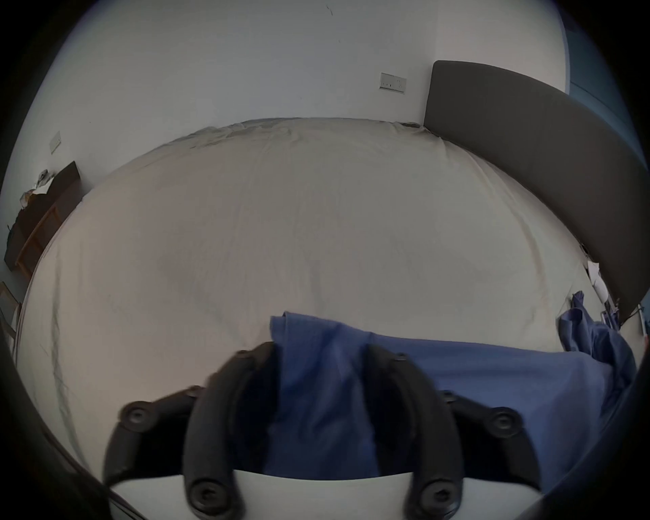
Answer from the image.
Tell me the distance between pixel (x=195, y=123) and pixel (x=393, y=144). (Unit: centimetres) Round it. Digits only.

92

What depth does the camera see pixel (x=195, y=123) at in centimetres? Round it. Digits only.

65

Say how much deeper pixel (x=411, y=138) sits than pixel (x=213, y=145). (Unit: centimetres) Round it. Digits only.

12

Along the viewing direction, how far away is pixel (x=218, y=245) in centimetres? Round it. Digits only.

17

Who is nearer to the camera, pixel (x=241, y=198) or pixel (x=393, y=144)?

pixel (x=241, y=198)

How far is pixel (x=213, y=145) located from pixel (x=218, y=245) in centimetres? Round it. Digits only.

52

